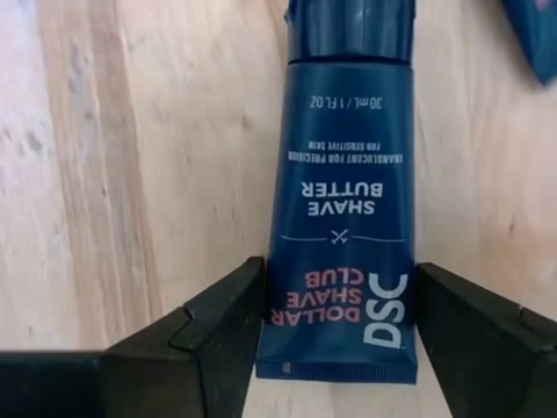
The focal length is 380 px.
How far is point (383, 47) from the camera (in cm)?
8.7
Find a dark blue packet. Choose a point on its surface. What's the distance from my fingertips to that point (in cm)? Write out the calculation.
Where the fingertips would meet: at (336, 274), depth ~ 10.9 cm
Dark blue packet: at (340, 252), depth ~ 9.0 cm
Forward = object depth - fingertip depth = 9.0 - 10.9 = -1.9 cm
Right of the fingertips ~ -0.1 cm
Down from the fingertips ~ -0.8 cm
Total distance = sqrt(forward**2 + right**2 + down**2) = sqrt((-1.9)**2 + (-0.1)**2 + (-0.8)**2) = 2.1 cm
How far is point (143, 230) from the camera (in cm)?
12.0
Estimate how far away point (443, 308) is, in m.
0.085
